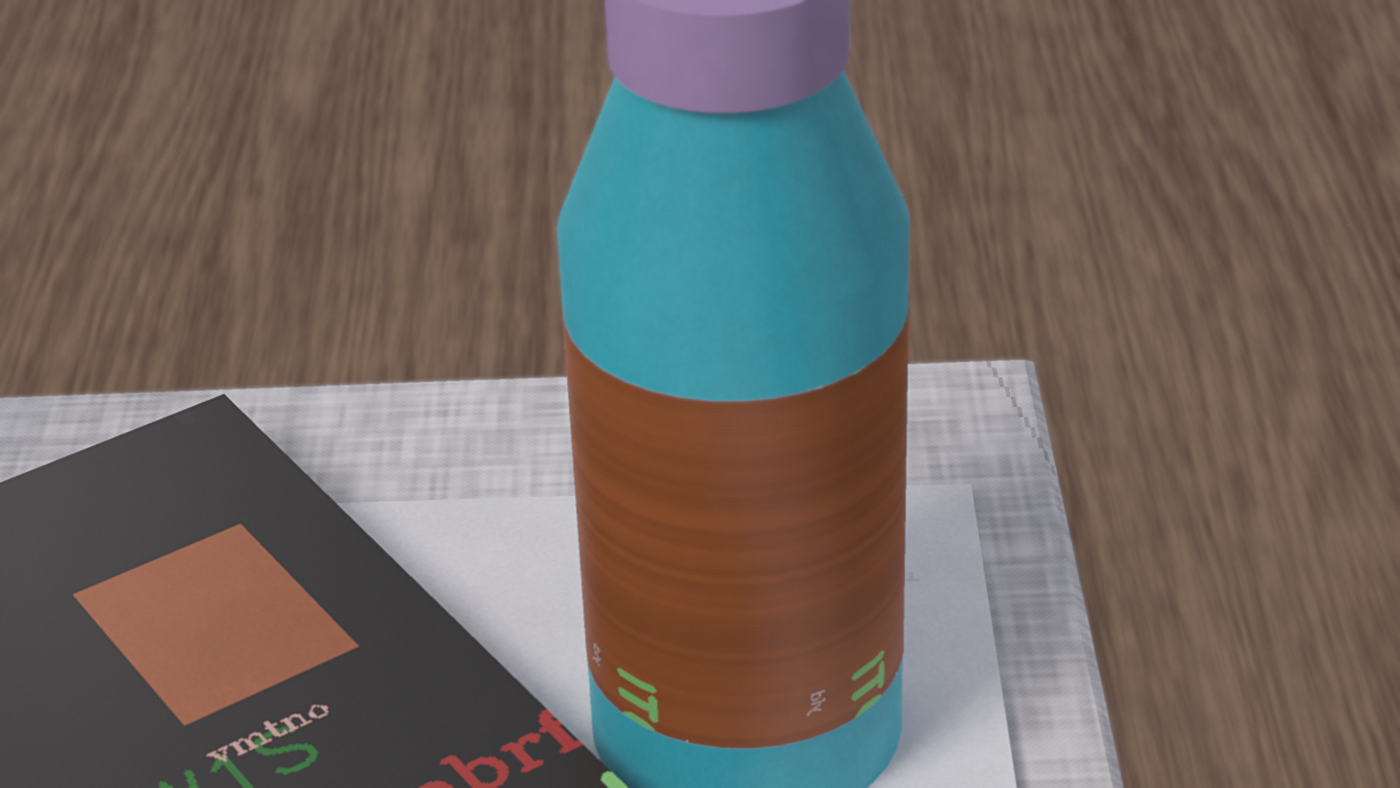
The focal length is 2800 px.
closer to camera: the bottle located at (738, 402) or the spot at pixel (879, 130)?
The bottle located at (738, 402).
Range to the spot at pixel (773, 44) (m)?
0.332 metres.
Does the camera see the spot at pixel (151, 90) at a greater distance than the spot at pixel (267, 501)? Answer yes or no.
Yes.
Not the pixel distance, the real one: how far is the bottle located at (738, 402) from the spot at pixel (773, 44) (m)?
0.047 metres.
what is distance of the spot at pixel (743, 191) to the camera
Answer in m.
0.340 metres.
Is the separation between the spot at pixel (856, 639) and the camera under 0.63 metres? Answer yes or no.
Yes.
What is the distance between the spot at pixel (267, 501) and the spot at pixel (879, 130), measured point to point (m)?
1.670 metres.
What's the camera's distance to the spot at pixel (233, 198) (m)?
2.029 metres.
